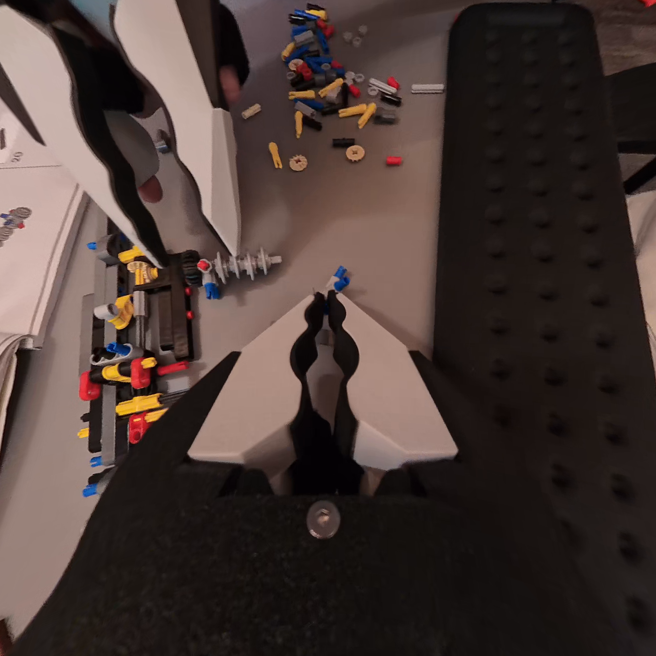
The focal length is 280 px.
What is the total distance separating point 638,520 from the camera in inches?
4.39

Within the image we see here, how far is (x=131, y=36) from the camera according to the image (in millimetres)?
100

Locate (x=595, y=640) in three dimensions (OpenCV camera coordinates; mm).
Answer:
(39, 45, 40)

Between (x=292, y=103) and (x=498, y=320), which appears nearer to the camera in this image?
(x=498, y=320)

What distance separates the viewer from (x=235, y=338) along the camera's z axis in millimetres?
166

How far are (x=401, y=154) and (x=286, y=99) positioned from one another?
0.105 meters

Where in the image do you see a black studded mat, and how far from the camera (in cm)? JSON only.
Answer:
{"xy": [532, 248], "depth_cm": 14.8}

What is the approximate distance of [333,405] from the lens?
0.496 feet

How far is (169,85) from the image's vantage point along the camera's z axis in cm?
10.7

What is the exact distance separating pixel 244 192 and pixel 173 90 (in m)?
0.088

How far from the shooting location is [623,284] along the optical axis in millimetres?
139

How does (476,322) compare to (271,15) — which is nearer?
(476,322)

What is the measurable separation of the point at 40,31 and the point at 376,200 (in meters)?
0.164

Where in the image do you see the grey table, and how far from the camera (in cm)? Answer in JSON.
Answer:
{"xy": [372, 231], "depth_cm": 18.0}

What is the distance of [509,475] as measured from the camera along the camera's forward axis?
0.198 ft

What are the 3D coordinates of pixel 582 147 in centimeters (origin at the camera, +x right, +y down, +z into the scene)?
(15.1, -10.8, 16.4)

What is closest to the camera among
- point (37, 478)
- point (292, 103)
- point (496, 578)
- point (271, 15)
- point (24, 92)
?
point (496, 578)

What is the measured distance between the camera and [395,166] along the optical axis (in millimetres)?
194

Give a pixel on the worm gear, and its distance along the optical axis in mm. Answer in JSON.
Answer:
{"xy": [248, 266], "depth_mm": 159}

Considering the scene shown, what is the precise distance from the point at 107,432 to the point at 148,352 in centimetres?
4.6
